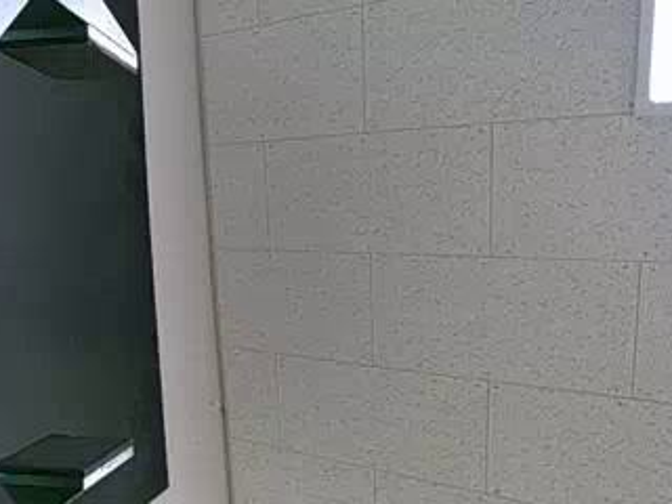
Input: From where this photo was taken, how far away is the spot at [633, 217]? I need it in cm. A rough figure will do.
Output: 88cm.
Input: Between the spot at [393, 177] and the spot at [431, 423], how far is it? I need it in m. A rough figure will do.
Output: 0.62m.
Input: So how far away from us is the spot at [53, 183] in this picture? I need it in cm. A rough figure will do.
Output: 88cm.
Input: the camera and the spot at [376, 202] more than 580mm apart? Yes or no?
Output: Yes.
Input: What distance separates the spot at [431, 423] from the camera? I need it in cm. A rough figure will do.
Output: 113cm.
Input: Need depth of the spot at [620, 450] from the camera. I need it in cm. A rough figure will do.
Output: 94cm.
